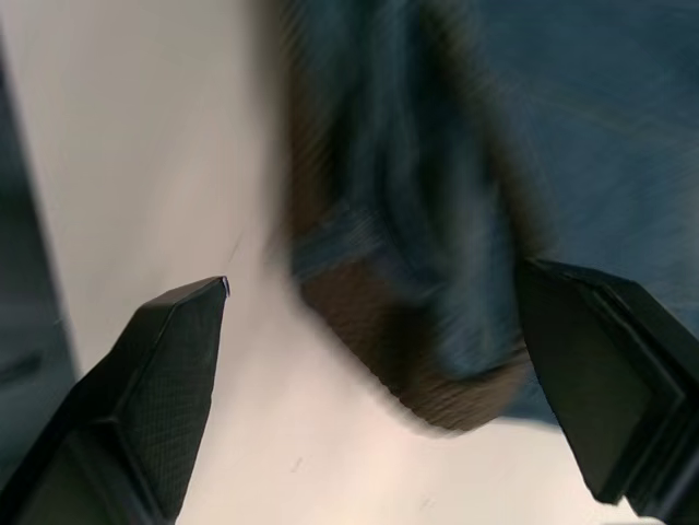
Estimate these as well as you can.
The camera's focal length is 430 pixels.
* **closer to camera (the spot at (532,319) vs the spot at (644,450)):** spot at (644,450)
* **viewer distance to the spot at (653,487) (centimeters):** 6.0
* **the spot at (149,427) z distance from camera (centimeters):** 6.3
* **measured distance the spot at (581,326) to the spot at (652,342) (centimeters):** 1.1
* **the spot at (176,351) observed depth (centimeters):** 7.3
* **the spot at (644,450) / the spot at (532,319) distance (centimeters):** 3.4
* **real distance the spot at (149,427) to the spot at (176,351) (centimeters):** 1.4
